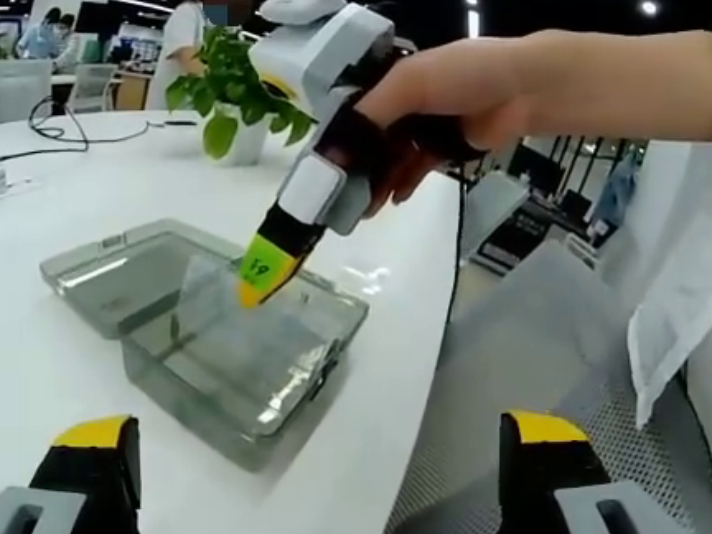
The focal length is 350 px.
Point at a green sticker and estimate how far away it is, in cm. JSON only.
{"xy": [266, 261], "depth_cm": 18.1}
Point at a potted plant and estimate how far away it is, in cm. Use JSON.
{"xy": [229, 91], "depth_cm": 61.9}
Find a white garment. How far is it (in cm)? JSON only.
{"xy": [185, 28], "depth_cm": 124.2}
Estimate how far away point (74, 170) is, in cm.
48.0
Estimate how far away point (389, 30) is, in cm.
15.6
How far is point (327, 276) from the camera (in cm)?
41.3
